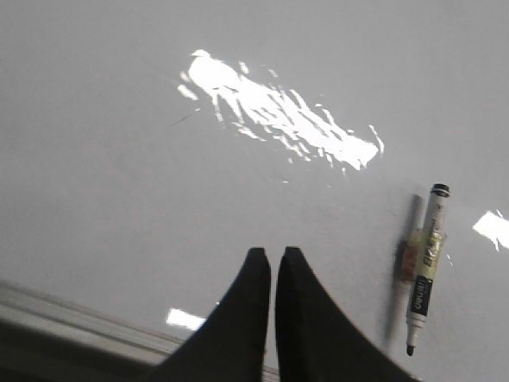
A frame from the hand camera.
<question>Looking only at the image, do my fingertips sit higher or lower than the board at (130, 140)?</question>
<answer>Lower</answer>
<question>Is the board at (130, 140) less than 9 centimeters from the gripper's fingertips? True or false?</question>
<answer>False</answer>
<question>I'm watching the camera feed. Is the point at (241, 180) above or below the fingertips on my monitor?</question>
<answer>Above</answer>
